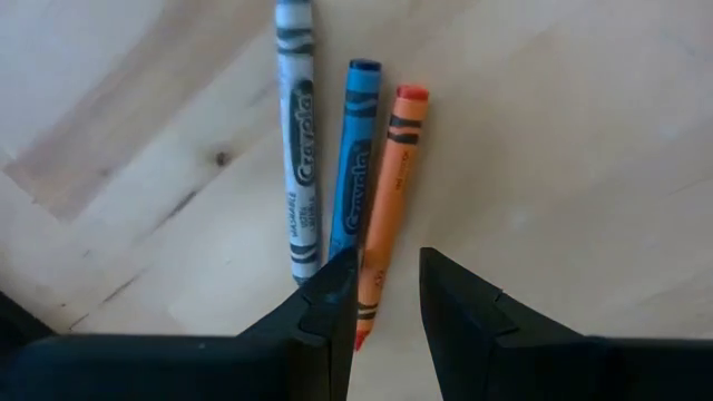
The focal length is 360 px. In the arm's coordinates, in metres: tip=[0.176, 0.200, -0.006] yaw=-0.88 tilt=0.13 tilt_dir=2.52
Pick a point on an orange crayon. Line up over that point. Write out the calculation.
Orange crayon: pixel (412, 95)
Where the gripper would land: (392, 265)
Gap right in the image ≈ 0.003 m
Gap up in the image ≈ 0.051 m
Image right, in the arm's axes = (cos(yaw), sin(yaw)) = (cos(-0.88), sin(-0.88)) = (0.637, -0.771)
Image up, in the arm's axes = (-sin(yaw), cos(yaw)) = (0.771, 0.637)
Move = gap right × image right + gap up × image up = 0.003 × (0.637, -0.771) + 0.051 × (0.771, 0.637) = (0.041, 0.030) m
New position = tip + move = (0.176, 0.200) + (0.041, 0.030) = (0.217, 0.230) m
Length of the move = √(0.041² + 0.030²) = 0.051 m
Already lined up (within 0.02 m)? 0.051 ≥ 0.02, so no
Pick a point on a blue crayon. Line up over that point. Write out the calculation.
Blue crayon: pixel (364, 68)
Where the gripper would land: (392, 265)
Gap right in the image ≈ -0.009 m
Gap up in the image ≈ 0.057 m
Image right, in the arm's axes = (cos(yaw), sin(yaw)) = (cos(-0.88), sin(-0.88)) = (0.637, -0.771)
Image up, in the arm's axes = (-sin(yaw), cos(yaw)) = (0.771, 0.637)
Move = gap right × image right + gap up × image up = -0.009 × (0.637, -0.771) + 0.057 × (0.771, 0.637) = (0.038, 0.043) m
New position = tip + move = (0.176, 0.200) + (0.038, 0.043) = (0.214, 0.243) m
Length of the move = √(0.038² + 0.043²) = 0.057 m
Already lined up (within 0.02 m)? 0.057 ≥ 0.02, so no
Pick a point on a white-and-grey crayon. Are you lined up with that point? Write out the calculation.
White-and-grey crayon: pixel (298, 40)
Where the gripper would land: (392, 265)
Gap right in the image ≈ -0.024 m
Gap up in the image ≈ 0.063 m
Image right, in the arm's axes = (cos(yaw), sin(yaw)) = (cos(-0.88), sin(-0.88)) = (0.637, -0.771)
Image up, in the arm's axes = (-sin(yaw), cos(yaw)) = (0.771, 0.637)
Move = gap right × image right + gap up × image up = -0.024 × (0.637, -0.771) + 0.063 × (0.771, 0.637) = (0.033, 0.059) m
New position = tip + move = (0.176, 0.200) + (0.033, 0.059) = (0.209, 0.259) m
Length of the move = √(0.033² + 0.059²) = 0.068 m
Lined up (within 0.02 m)? 0.068 ≥ 0.02, so no
